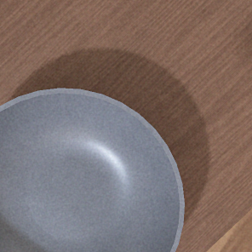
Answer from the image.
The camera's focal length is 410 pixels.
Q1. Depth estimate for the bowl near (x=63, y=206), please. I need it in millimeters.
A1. 279 millimeters

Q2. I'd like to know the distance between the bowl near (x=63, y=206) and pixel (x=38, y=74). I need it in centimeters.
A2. 9.2 centimeters

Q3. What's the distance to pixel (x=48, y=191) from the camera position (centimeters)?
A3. 27.9 centimeters

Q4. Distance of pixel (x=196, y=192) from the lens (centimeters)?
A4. 28.9 centimeters

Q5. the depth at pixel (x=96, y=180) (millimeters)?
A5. 281 millimeters

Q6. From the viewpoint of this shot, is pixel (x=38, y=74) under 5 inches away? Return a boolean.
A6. false

